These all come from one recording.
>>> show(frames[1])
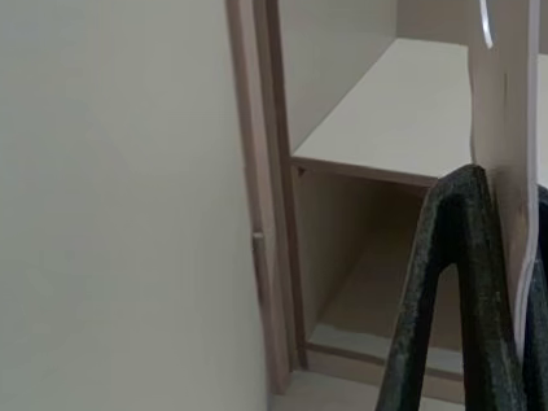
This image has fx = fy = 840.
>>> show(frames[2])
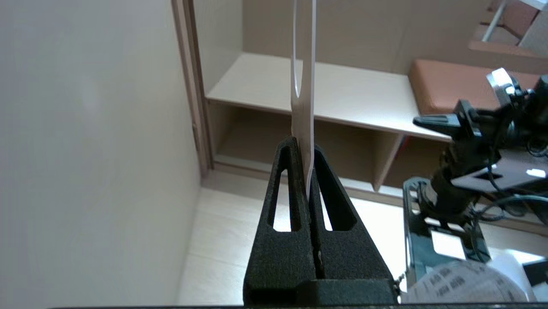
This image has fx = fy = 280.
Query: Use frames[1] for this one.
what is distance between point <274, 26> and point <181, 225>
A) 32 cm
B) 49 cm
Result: A
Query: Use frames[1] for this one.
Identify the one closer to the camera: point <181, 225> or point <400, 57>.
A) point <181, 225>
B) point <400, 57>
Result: A
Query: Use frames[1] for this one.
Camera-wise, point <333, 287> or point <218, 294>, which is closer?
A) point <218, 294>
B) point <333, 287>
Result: A
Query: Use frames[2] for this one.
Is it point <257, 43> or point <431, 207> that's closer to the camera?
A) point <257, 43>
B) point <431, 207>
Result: B
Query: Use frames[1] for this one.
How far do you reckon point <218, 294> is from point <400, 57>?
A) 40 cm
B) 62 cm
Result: B
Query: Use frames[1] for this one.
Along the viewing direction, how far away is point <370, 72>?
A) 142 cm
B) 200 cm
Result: A
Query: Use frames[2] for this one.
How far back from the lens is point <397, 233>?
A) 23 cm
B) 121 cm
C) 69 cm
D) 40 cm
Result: B
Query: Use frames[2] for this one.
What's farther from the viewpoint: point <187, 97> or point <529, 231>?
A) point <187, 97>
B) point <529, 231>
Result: B
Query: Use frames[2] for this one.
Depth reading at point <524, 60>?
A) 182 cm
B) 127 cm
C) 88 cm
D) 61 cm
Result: B
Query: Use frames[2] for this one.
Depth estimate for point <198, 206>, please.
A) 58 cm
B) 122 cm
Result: B
